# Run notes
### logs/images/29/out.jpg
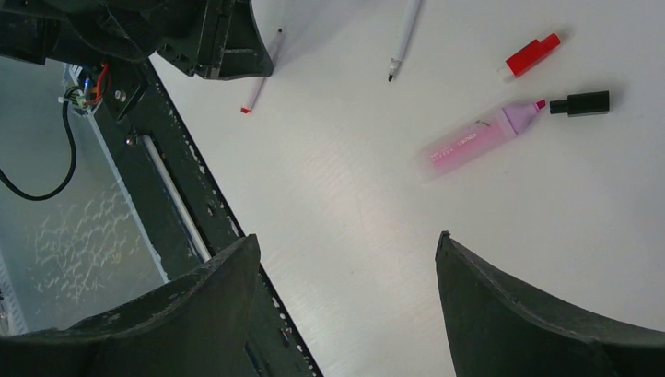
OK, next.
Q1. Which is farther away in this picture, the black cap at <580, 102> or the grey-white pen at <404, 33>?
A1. the grey-white pen

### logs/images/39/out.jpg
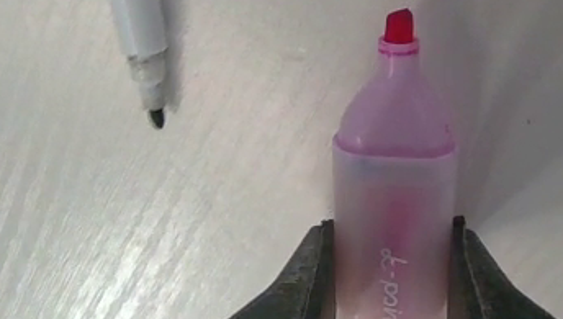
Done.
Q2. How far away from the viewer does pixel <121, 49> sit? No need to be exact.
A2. about 14 centimetres

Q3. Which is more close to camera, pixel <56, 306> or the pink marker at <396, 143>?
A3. the pink marker at <396, 143>

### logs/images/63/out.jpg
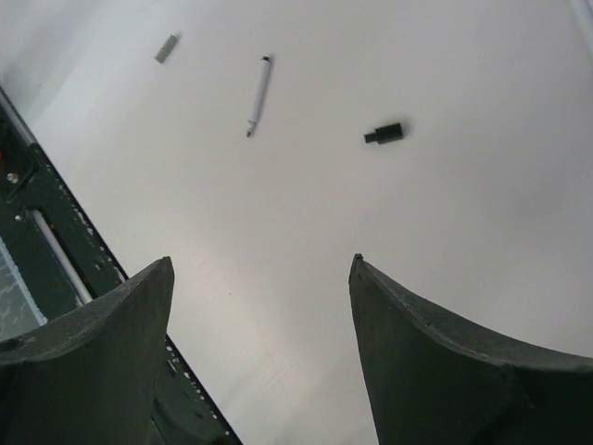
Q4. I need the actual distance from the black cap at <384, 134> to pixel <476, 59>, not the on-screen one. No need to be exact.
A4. about 10 centimetres

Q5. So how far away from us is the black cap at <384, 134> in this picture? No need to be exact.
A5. about 36 centimetres

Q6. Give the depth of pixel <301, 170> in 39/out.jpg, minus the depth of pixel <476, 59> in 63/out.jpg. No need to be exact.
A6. -20 centimetres

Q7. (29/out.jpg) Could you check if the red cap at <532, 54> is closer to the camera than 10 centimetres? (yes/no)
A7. no

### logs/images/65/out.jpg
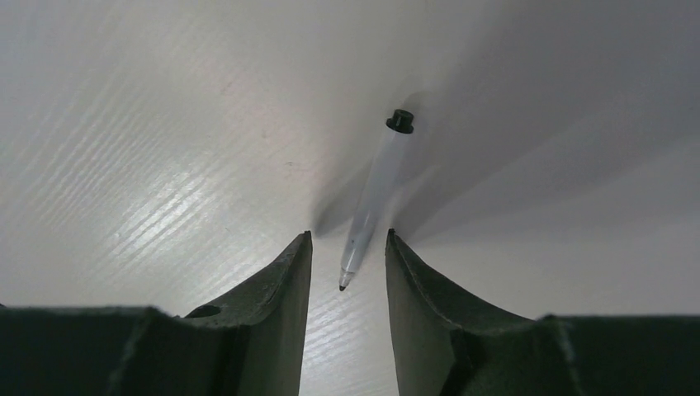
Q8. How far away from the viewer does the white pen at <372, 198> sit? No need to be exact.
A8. about 14 centimetres

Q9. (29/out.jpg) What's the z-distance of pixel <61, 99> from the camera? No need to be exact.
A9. about 56 centimetres

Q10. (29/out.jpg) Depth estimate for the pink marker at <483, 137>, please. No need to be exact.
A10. about 27 centimetres

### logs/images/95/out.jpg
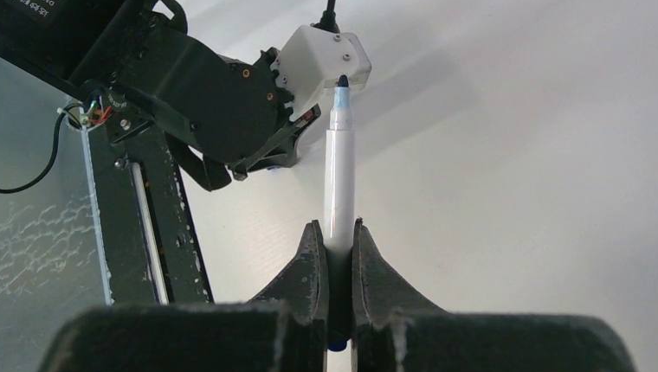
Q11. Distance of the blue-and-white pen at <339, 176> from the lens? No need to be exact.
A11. about 11 centimetres

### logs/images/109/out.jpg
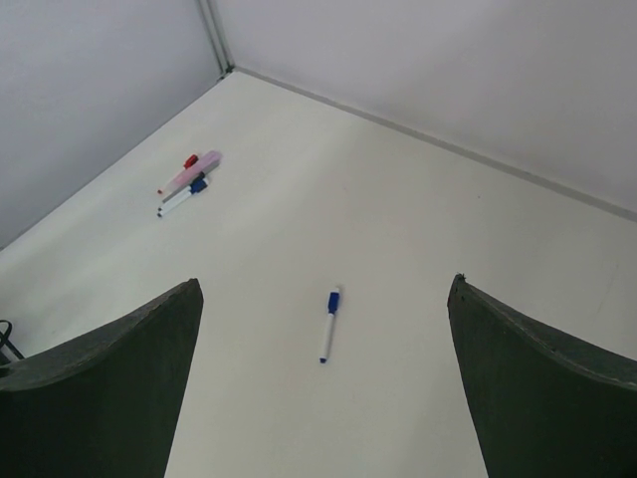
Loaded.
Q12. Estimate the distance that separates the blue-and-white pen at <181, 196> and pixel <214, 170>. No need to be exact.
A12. about 8 centimetres

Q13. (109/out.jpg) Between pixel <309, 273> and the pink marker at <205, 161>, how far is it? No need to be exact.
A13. about 33 centimetres

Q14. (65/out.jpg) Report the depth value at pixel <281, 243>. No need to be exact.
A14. about 16 centimetres

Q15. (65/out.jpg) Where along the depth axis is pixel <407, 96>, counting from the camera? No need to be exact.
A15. about 12 centimetres

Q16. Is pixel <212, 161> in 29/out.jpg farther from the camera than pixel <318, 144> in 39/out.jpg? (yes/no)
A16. yes

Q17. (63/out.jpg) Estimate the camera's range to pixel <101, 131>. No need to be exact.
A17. about 48 centimetres

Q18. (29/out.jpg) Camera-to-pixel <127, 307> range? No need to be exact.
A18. about 8 centimetres

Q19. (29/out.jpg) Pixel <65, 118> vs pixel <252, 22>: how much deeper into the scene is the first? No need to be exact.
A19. about 23 centimetres

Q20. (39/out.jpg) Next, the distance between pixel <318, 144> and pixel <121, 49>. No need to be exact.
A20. about 4 centimetres

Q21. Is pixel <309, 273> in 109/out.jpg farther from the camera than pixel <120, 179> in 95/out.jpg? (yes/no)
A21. yes

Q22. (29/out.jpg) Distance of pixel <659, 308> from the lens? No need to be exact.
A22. about 23 centimetres

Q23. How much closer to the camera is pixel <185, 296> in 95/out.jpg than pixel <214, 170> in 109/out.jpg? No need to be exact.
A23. 41 centimetres

